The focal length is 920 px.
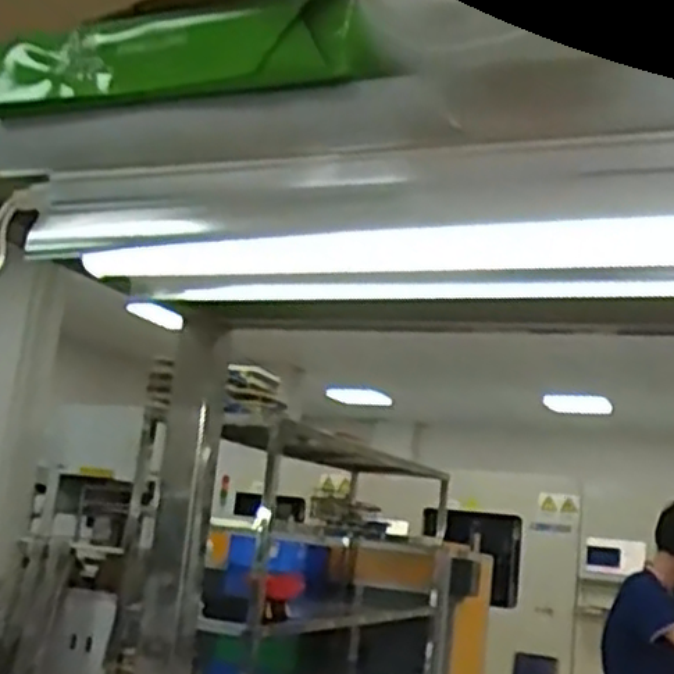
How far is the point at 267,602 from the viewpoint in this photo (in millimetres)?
2608

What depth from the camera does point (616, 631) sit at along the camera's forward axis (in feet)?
8.949

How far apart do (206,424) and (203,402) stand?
0.018 m

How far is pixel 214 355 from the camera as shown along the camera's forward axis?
66.8cm

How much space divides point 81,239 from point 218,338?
245 millimetres

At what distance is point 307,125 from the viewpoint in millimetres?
378

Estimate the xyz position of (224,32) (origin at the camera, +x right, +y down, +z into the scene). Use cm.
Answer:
(-4.7, -12.7, 38.9)

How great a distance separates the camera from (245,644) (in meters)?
2.639

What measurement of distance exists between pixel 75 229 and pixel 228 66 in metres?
0.103

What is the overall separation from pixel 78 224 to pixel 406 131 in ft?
0.512

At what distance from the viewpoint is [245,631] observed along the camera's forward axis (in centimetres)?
263.9

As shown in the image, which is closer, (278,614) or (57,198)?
(57,198)

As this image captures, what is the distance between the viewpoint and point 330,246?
1.828ft

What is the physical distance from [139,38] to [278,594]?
2345mm

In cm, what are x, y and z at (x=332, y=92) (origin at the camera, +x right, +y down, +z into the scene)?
(-0.2, -9.8, 37.1)

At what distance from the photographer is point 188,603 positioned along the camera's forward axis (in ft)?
2.102

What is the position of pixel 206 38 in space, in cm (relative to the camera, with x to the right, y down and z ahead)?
(-5.5, -12.5, 38.9)

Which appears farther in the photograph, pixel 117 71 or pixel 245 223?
pixel 245 223

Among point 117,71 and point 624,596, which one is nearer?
point 117,71

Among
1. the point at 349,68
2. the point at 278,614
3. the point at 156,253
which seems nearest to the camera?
the point at 349,68

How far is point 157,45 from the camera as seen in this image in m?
0.388

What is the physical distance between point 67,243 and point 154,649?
0.326 m

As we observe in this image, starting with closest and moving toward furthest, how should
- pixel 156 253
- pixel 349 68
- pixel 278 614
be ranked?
pixel 349 68, pixel 156 253, pixel 278 614
